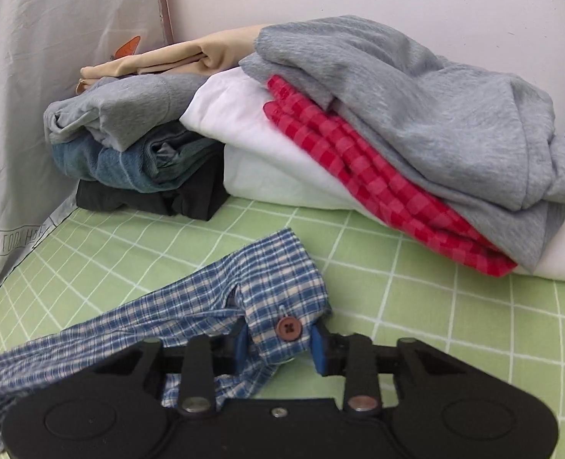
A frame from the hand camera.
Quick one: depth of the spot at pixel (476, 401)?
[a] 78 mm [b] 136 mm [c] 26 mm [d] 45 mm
d
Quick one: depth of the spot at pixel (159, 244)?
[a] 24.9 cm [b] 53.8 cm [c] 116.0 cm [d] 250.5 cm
a
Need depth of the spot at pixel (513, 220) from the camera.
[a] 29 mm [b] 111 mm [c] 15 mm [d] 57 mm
b
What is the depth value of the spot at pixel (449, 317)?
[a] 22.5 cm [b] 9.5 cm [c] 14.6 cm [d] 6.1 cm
c
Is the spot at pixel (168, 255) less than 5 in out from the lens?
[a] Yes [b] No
b
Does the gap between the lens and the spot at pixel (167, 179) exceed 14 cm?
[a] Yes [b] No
a
